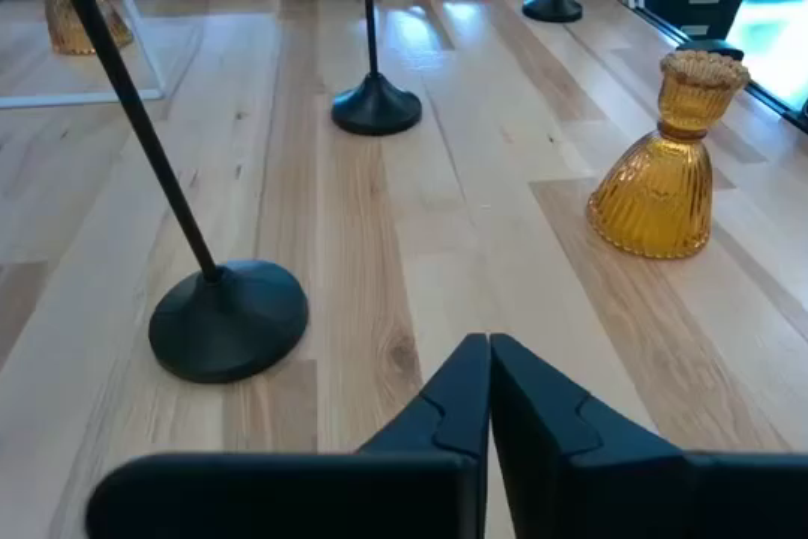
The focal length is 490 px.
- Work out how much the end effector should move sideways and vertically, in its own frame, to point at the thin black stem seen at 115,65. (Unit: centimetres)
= 11.1 to the left, then 6.5 up
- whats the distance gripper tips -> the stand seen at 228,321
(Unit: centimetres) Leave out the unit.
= 14.7
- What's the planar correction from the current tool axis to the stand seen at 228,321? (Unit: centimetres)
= 10.6 to the left, then 3.6 down
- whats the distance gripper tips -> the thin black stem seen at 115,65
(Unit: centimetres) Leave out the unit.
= 14.3
